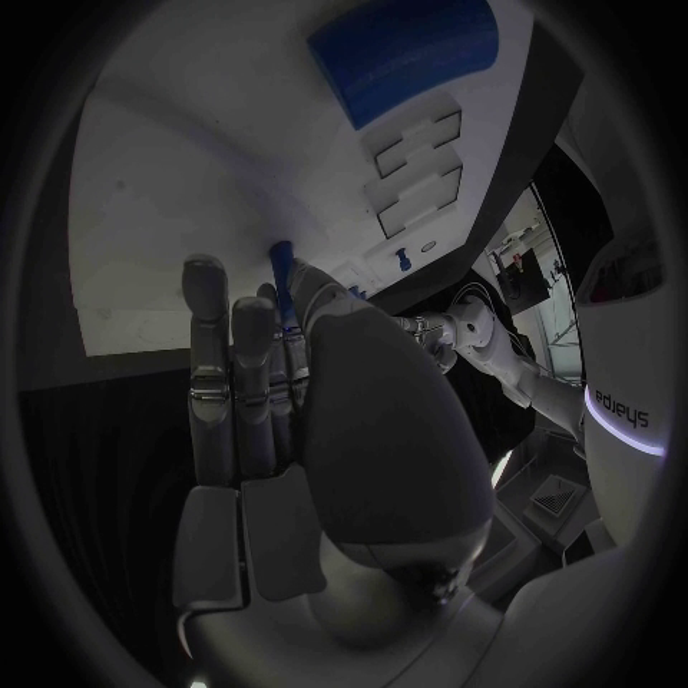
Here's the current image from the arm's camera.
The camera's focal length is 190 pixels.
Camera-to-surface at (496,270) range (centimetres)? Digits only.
134.9
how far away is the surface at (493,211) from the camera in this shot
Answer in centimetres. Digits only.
20.2
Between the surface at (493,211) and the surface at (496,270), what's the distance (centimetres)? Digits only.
170.2
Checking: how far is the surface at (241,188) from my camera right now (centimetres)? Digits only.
7.2
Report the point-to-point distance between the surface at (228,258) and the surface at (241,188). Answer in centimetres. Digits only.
4.5
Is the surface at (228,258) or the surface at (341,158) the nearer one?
surface at (341,158)
